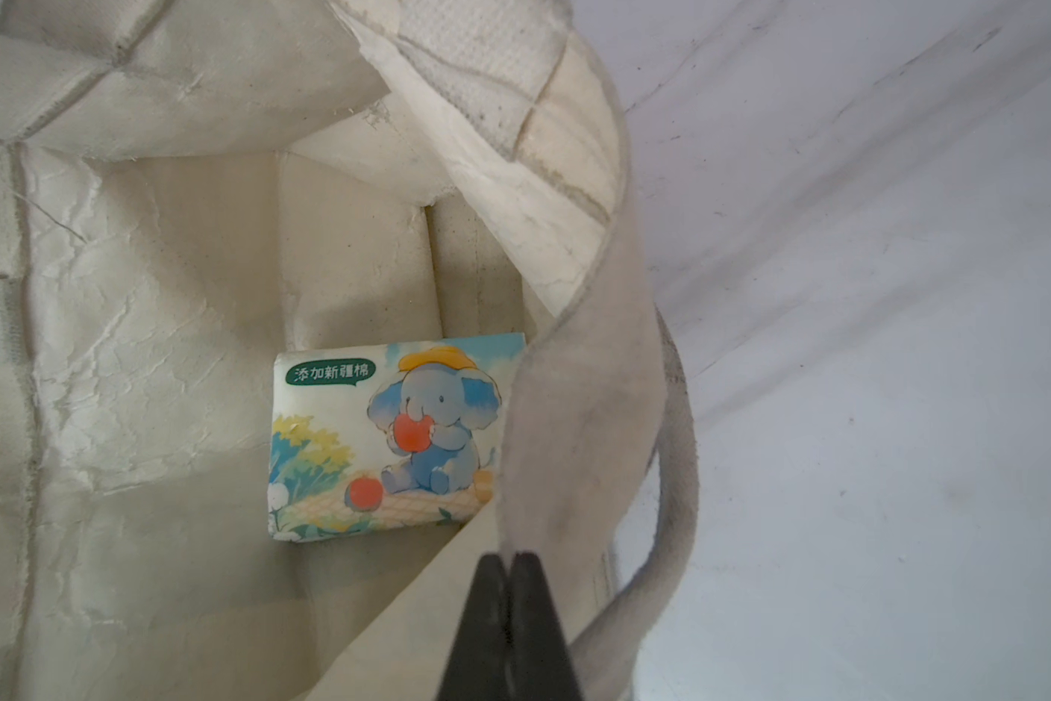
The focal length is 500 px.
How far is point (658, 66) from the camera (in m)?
0.35
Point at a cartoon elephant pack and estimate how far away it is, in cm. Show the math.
Position in the image: (440, 399)
Opposite edges: (423, 351), (450, 491)
Size in the image = √((450 − 423)² + (491 − 351)²) = 143 px
Physical size ≈ 6.9 cm
Distance from the camera = focal length × physical size ÷ size in the image = 500 × 6.9 ÷ 143 = 24.1 cm
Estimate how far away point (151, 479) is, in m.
0.26
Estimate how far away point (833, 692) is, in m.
0.24
